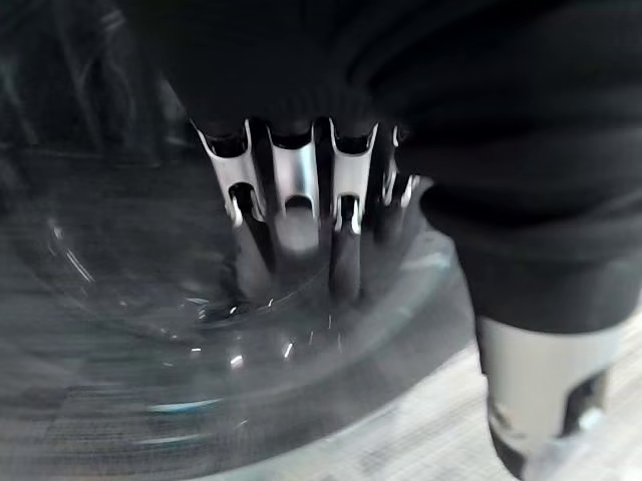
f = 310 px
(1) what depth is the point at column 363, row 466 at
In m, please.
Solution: 0.450 m
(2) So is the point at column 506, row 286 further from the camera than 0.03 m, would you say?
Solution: Yep
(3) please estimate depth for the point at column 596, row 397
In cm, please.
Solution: 6.9 cm
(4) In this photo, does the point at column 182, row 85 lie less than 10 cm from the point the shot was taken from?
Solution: Yep
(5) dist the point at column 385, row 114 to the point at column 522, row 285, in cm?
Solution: 4.5 cm
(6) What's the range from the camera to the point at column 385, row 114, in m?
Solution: 0.069 m
